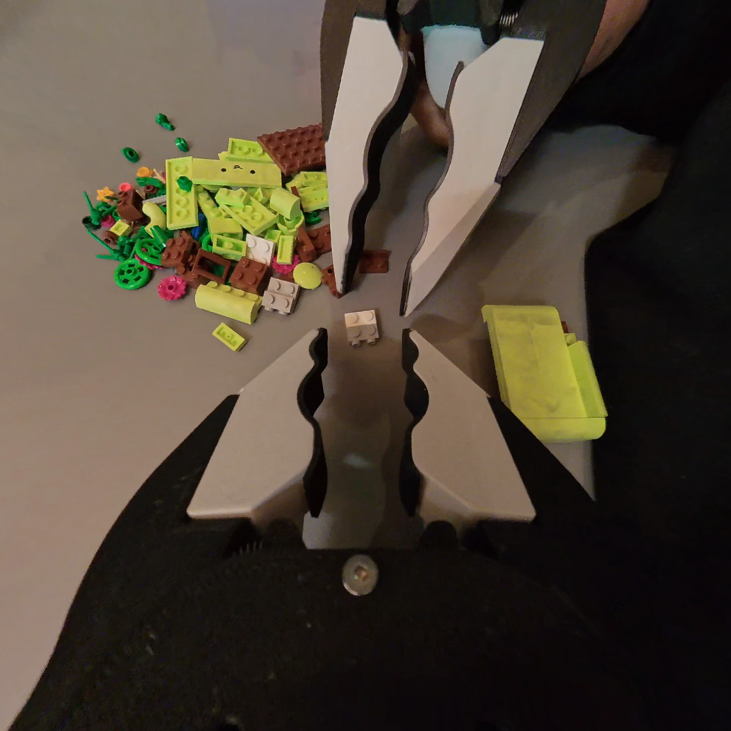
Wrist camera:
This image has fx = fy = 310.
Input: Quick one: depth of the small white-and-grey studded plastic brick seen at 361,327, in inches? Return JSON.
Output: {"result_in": 6.3}
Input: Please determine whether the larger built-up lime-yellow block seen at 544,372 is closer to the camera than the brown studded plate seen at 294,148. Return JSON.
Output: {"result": true}
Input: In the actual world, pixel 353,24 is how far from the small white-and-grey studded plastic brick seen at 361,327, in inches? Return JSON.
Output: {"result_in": 4.6}
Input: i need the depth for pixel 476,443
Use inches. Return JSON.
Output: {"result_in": 3.1}
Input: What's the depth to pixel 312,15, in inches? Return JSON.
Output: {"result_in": 9.4}
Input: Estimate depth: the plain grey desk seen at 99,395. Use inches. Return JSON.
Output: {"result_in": 6.1}
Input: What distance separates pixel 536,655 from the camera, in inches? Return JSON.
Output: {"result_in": 1.7}
